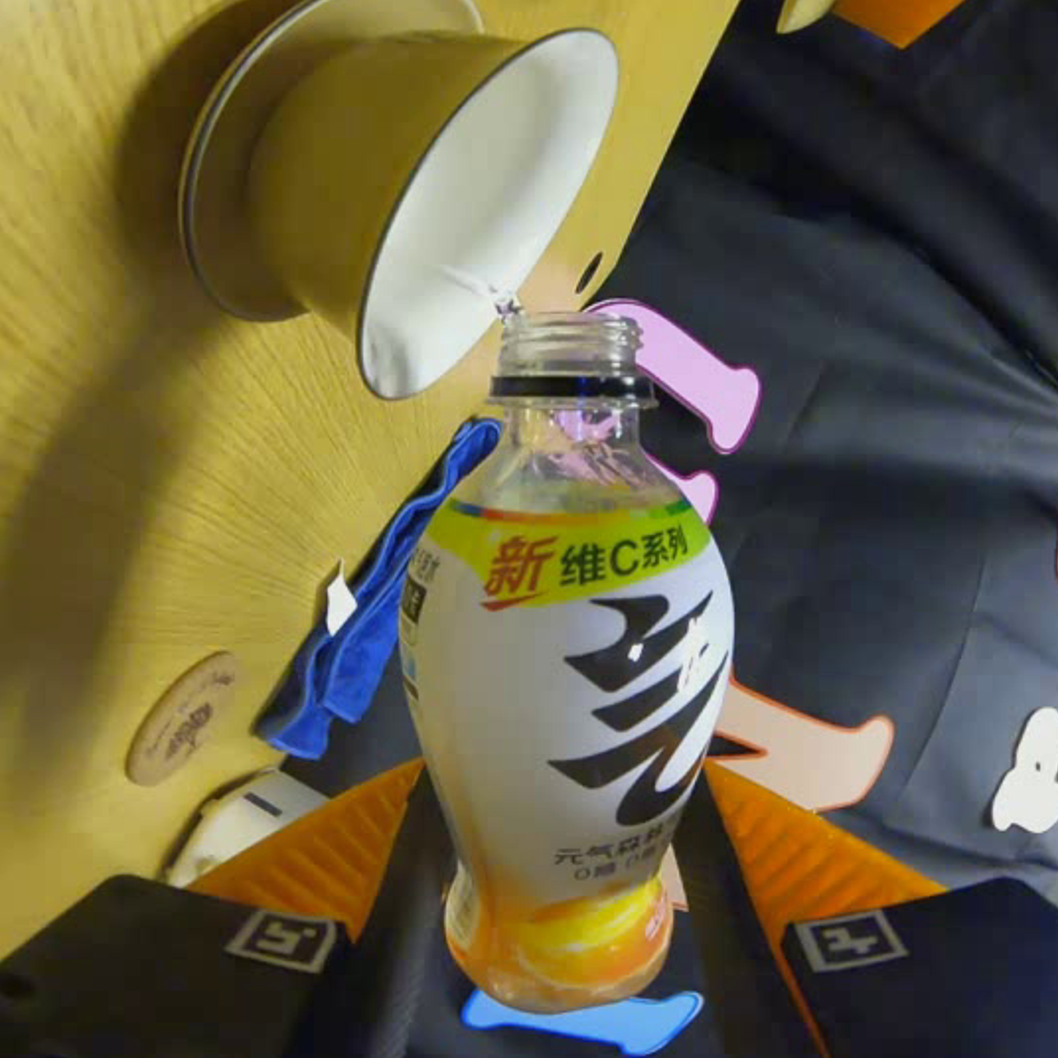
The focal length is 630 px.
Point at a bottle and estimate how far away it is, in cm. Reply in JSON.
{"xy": [561, 595], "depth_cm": 8.2}
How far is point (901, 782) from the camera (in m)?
0.720
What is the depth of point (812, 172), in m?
0.838
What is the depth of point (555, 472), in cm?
9.3
